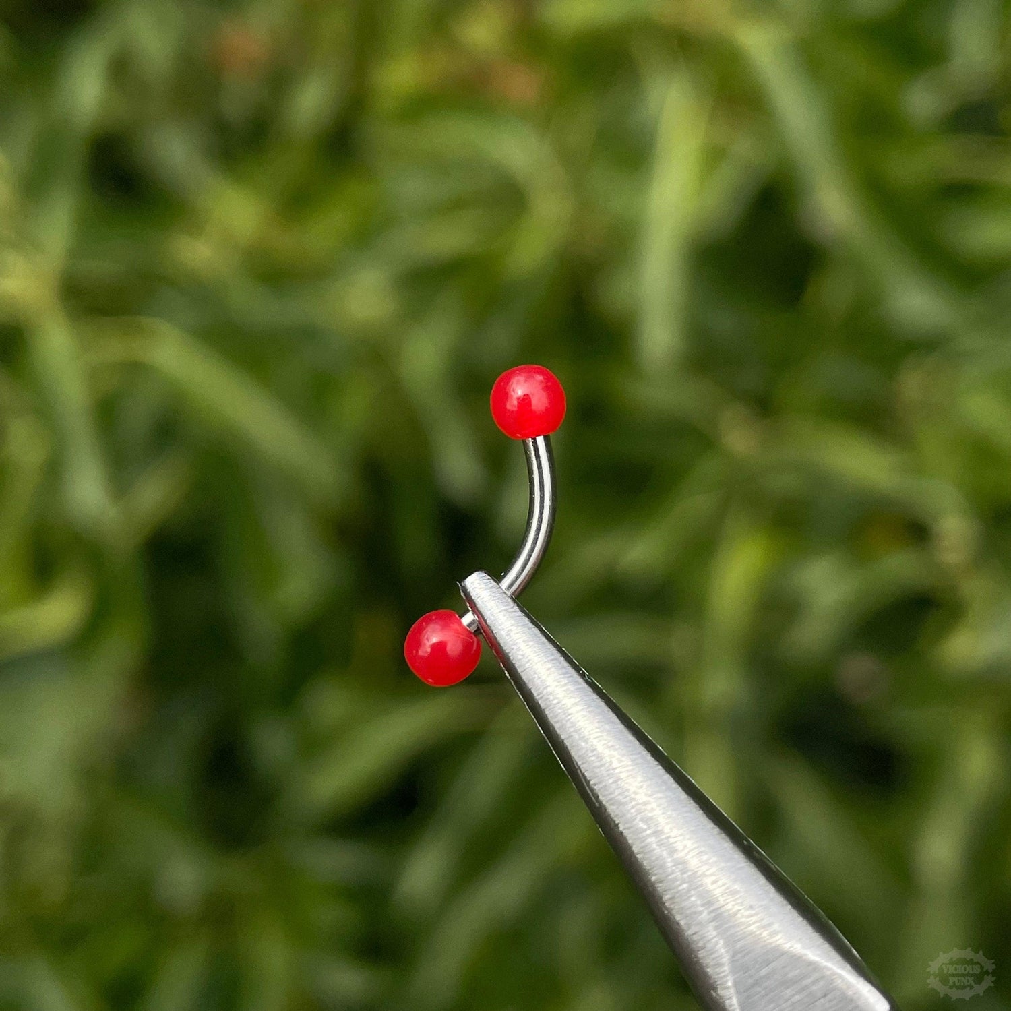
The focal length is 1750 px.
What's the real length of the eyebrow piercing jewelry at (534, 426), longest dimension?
Roughly 0.013 m at its longest.
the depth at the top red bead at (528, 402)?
About 0.071 m from the camera.
